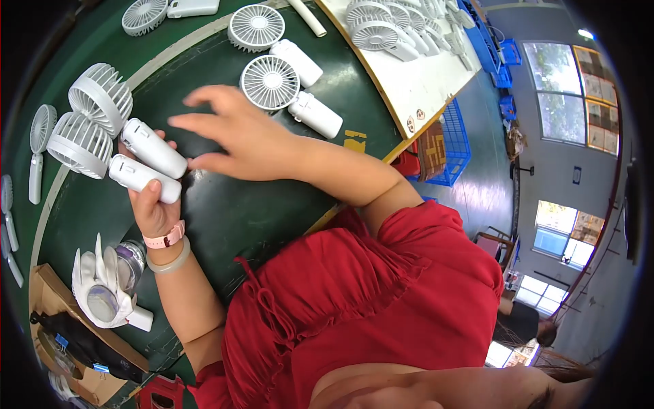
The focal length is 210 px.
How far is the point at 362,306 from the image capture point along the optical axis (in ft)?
0.60

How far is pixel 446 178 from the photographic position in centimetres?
112.8

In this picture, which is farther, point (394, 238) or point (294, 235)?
point (294, 235)

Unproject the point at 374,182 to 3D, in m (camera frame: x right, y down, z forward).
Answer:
(0.079, -0.042, 0.297)

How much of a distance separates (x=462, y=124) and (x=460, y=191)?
969mm

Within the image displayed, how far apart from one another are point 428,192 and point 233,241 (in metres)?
1.53

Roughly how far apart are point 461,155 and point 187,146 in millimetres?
1633

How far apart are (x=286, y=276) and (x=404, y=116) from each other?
0.40 meters

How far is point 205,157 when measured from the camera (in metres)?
0.19

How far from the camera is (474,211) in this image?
2070mm

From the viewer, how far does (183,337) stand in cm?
23.6

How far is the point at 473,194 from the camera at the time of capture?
1993mm

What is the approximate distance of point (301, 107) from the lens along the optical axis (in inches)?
11.45

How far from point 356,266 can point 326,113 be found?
240 mm

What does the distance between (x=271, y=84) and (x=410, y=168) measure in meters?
0.78

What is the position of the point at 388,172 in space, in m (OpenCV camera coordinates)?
(0.108, -0.061, 0.316)

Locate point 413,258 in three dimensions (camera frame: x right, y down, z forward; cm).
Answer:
(9.6, 4.8, 19.6)

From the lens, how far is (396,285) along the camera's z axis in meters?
0.17

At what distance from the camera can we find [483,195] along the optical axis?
2105mm
